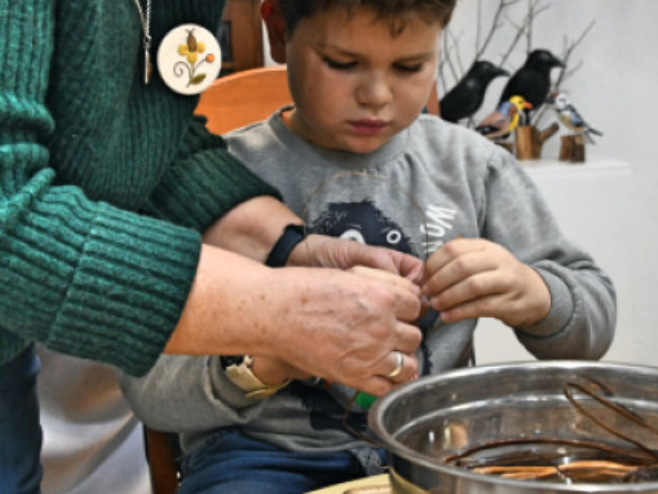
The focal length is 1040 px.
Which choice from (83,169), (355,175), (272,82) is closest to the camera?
(83,169)

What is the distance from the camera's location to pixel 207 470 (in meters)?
1.15

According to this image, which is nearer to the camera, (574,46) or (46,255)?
(46,255)

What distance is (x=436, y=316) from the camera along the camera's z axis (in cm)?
123

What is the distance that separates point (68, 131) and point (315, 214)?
0.45m

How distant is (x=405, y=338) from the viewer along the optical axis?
85cm

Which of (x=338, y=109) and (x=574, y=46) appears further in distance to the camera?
(x=574, y=46)

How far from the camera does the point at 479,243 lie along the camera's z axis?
110 cm

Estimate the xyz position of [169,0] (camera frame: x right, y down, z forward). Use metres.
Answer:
(-0.15, -0.23, 0.99)

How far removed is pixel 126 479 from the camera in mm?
1421

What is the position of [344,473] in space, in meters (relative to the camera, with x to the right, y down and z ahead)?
(0.02, 0.25, 1.16)

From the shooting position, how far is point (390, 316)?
0.81 m

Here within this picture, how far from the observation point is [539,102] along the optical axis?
105 inches

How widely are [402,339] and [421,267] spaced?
0.75 feet

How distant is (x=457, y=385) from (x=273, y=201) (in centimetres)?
41

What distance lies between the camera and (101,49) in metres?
0.84

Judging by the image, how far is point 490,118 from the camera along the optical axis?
8.57 feet

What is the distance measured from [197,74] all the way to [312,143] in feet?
1.01

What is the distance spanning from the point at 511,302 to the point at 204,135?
37cm

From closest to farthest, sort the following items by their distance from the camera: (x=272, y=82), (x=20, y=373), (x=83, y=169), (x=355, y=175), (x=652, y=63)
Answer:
(x=83, y=169), (x=20, y=373), (x=355, y=175), (x=272, y=82), (x=652, y=63)

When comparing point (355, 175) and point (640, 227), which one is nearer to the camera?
point (355, 175)

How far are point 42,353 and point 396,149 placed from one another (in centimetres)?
50

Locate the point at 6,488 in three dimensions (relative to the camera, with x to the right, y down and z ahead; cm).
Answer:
(-30, 22, 100)
